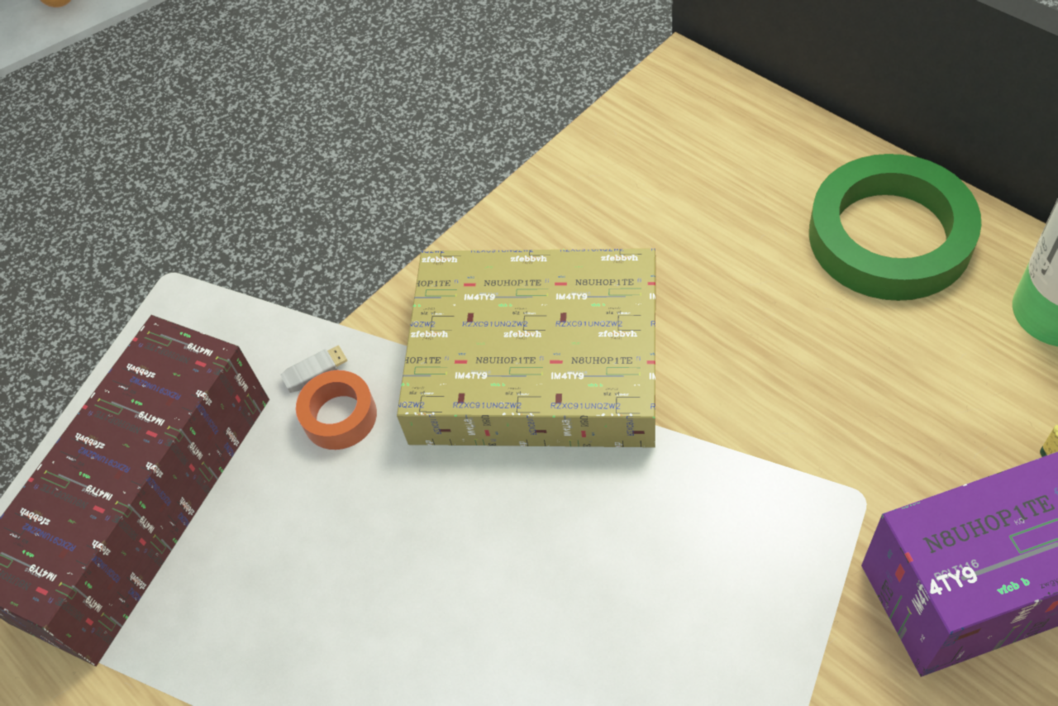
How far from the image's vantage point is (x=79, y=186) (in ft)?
6.10

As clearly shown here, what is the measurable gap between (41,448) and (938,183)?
0.64 metres

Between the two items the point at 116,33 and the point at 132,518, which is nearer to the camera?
the point at 132,518

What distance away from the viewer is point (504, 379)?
0.69 metres

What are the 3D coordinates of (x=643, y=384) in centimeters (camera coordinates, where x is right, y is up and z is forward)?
(7.1, -1.9, 68.4)

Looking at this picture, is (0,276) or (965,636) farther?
(0,276)

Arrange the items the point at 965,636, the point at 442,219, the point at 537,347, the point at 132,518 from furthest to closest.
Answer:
the point at 442,219 > the point at 537,347 > the point at 132,518 > the point at 965,636

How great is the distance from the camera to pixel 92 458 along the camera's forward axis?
0.66 m

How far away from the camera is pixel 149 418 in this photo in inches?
26.45

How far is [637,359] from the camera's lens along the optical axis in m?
0.69

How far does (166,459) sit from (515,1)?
5.030ft

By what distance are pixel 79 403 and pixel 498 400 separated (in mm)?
304

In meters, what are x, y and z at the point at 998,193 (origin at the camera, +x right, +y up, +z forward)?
(0.339, 0.115, 0.795)

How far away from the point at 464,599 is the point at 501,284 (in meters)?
0.21

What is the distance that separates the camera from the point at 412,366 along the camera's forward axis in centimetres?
70.8

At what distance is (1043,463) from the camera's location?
593 millimetres

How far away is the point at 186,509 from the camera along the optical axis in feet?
2.29

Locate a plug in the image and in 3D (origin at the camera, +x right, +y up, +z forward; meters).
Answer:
[312,368], at (-0.148, -0.010, 0.753)
